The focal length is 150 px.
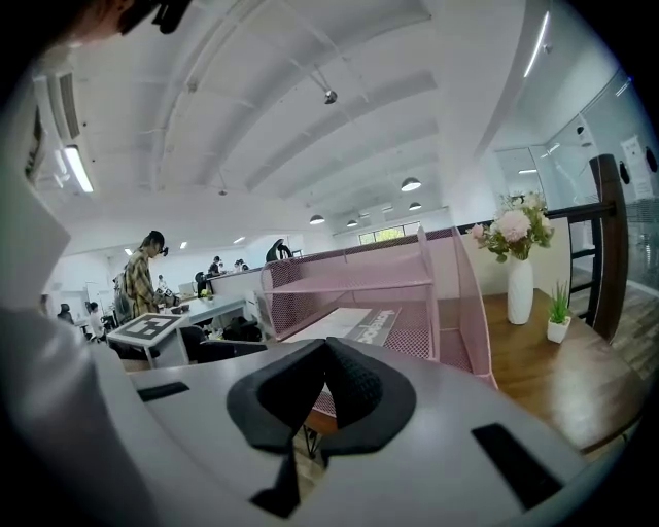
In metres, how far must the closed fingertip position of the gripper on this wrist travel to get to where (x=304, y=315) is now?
0.199

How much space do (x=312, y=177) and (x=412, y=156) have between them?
3.017 m

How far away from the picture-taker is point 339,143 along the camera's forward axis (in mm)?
3193

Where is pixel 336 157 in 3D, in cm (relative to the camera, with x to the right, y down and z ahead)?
(23.5, -273.0, 369.6)

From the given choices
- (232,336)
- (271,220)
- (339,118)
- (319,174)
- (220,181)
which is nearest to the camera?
(232,336)

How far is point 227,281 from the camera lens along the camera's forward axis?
174.5cm

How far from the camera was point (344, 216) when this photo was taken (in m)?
6.031

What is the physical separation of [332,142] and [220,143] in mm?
2441

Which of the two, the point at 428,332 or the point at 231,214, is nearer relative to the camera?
the point at 428,332

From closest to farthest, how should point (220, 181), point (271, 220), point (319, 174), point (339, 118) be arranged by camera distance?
point (339, 118) → point (220, 181) → point (319, 174) → point (271, 220)

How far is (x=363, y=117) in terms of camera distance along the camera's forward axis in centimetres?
246.2

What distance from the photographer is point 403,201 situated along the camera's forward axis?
5.479 meters

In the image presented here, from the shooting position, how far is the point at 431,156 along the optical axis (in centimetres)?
354.7

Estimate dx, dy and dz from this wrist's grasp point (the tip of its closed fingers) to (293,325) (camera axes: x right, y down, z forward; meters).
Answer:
(-0.053, 0.065, 0.158)

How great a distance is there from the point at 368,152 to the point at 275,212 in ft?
12.024

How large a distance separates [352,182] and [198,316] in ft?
17.430

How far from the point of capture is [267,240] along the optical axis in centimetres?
562.6

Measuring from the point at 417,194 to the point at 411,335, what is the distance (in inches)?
262.42

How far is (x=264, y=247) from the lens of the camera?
558.6 centimetres

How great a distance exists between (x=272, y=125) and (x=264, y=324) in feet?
11.419

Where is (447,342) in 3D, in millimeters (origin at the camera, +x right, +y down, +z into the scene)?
(297, 203, 303)

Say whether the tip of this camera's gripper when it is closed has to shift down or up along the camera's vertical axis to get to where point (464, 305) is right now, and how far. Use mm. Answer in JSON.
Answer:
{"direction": "down", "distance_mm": 53}

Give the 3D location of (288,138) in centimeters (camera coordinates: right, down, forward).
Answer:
(-84.9, -269.5, 286.1)

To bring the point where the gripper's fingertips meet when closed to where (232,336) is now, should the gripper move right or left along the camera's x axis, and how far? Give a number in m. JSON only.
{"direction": "left", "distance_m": 0.753}

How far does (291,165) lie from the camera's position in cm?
375.1

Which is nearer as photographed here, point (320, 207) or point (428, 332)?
point (428, 332)

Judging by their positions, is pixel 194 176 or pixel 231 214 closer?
pixel 194 176
